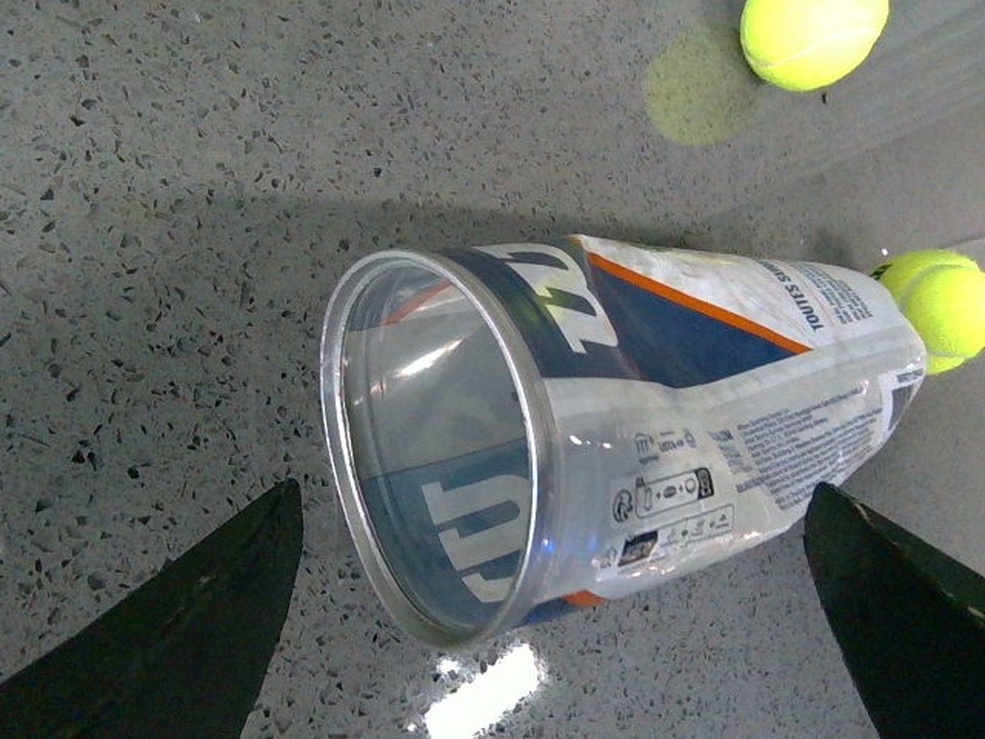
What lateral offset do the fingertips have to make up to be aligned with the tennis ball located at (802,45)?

Approximately 5.6 in right.

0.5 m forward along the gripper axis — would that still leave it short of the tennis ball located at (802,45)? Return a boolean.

False

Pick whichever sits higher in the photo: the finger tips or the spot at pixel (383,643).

The finger tips are higher in the photo.

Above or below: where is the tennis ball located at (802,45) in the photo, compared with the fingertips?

In the photo, the tennis ball located at (802,45) is above the fingertips.

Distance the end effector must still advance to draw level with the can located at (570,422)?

About 0.4 in along the axis.

